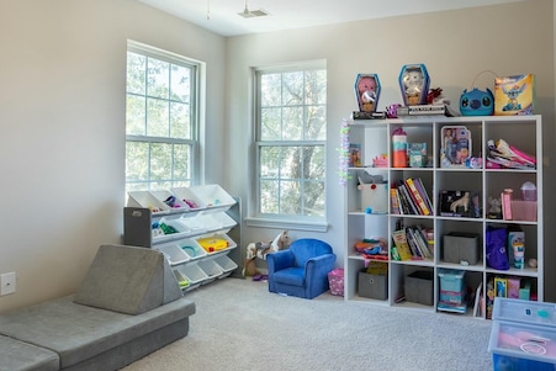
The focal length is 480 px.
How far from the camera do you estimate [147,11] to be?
13.5 feet

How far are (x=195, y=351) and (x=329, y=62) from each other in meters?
2.99

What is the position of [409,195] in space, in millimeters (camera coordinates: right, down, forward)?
(1071, 81, 3945)

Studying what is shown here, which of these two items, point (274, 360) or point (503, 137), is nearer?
point (274, 360)

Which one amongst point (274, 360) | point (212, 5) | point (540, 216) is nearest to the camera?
point (274, 360)

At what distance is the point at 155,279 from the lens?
3.01 m

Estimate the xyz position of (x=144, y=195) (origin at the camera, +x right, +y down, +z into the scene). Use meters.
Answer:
(-1.11, 0.08, 3.94)

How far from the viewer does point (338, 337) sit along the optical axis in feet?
10.8

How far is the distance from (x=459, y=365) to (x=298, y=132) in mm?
2777

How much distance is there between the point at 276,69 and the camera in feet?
16.5

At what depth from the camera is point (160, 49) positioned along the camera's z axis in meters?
4.28

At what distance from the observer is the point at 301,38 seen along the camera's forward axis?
4801 millimetres

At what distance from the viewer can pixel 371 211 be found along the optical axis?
4076 mm

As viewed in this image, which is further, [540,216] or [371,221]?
[371,221]

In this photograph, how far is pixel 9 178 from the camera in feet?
9.85

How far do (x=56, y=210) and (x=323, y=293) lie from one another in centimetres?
239

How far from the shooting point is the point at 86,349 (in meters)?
2.41

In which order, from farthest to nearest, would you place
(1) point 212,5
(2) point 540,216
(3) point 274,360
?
(1) point 212,5 > (2) point 540,216 > (3) point 274,360

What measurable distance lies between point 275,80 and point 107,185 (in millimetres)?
2168

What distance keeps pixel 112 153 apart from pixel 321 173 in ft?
6.70

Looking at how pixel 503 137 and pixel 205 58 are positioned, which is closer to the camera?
pixel 503 137

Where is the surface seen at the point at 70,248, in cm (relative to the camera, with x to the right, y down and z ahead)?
(-152, 46, 345)

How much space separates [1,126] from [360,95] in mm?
2702
